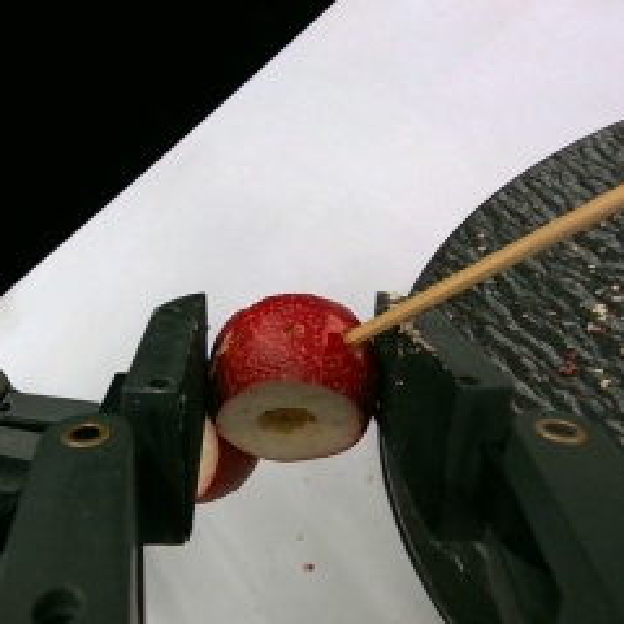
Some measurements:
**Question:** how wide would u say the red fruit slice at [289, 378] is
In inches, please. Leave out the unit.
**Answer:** 1.1

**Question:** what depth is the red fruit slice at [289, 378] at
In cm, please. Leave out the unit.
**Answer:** 8.9

